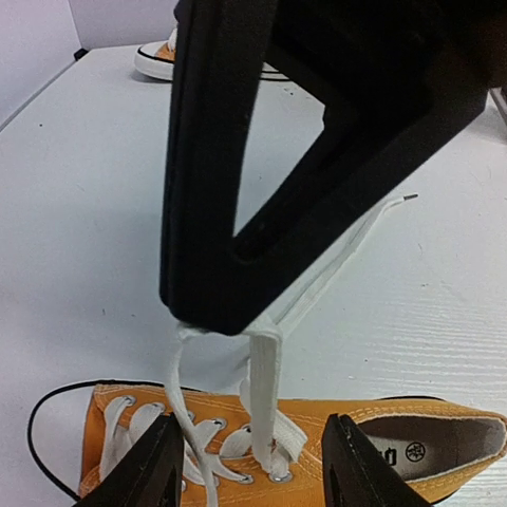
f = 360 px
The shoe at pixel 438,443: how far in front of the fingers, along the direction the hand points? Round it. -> 0.04 metres
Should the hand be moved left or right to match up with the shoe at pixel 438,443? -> Right
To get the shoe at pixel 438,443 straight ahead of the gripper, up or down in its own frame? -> Down
